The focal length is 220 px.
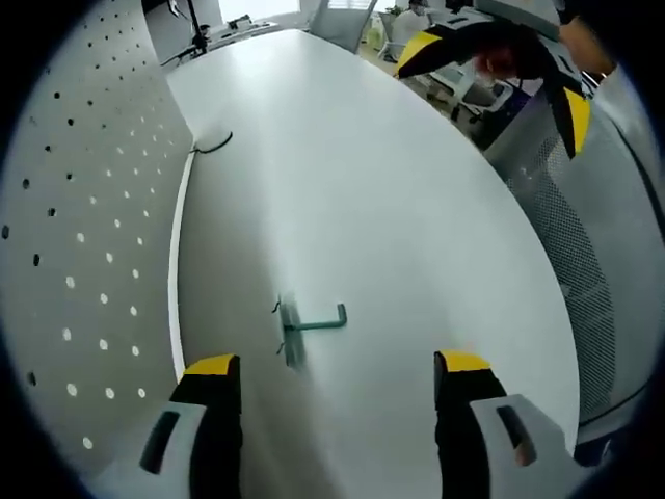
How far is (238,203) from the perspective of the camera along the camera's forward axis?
0.604ft

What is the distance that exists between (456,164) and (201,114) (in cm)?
41.2

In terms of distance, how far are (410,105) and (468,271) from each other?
26.1 cm

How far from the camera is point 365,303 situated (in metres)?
0.145

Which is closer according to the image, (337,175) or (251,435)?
(251,435)

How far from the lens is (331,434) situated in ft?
0.349

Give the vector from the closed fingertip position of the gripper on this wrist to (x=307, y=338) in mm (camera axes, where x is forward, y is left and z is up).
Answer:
(11, 16, -4)

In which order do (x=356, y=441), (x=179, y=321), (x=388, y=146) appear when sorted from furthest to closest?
1. (x=388, y=146)
2. (x=179, y=321)
3. (x=356, y=441)

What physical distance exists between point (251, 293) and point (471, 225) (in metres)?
0.191

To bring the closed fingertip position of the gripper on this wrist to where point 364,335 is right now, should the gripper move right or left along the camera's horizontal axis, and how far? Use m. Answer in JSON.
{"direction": "right", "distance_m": 0.021}

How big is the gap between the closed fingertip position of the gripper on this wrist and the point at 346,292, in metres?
0.035

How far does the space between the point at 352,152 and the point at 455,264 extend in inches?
5.76

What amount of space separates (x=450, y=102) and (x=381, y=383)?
7.190 ft

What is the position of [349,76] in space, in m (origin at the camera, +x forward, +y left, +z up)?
(0.315, -0.028, 0.335)

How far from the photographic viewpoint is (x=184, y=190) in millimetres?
194

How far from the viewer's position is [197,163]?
0.708 ft

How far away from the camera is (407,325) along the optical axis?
13.7 cm

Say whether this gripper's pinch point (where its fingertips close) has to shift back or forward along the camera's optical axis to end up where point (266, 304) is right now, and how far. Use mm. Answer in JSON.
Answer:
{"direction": "forward", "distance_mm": 21}

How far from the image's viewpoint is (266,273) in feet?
0.507

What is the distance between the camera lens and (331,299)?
146 mm

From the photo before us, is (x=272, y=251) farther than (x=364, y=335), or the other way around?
(x=272, y=251)

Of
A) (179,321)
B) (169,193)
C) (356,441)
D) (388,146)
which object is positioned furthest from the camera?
(388,146)

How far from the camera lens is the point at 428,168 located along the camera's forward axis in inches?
7.81

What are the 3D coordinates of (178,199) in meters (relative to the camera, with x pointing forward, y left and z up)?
(0.183, 0.164, 0.057)

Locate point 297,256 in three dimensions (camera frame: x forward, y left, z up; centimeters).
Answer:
(16.0, 2.7, -0.2)

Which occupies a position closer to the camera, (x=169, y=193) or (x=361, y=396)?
(x=361, y=396)

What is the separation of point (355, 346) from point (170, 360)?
0.134m
